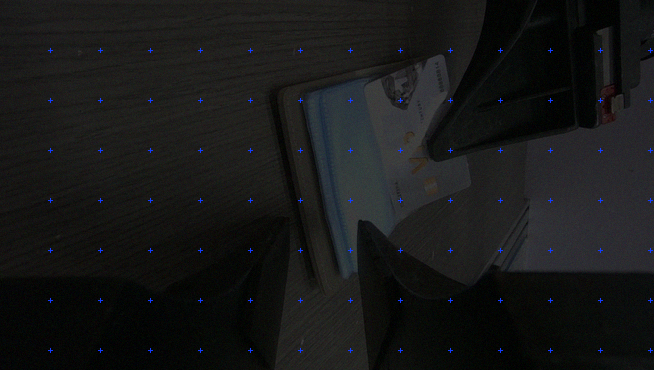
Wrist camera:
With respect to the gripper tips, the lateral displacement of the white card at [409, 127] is 5 cm right.
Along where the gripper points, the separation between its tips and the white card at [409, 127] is 7 cm.
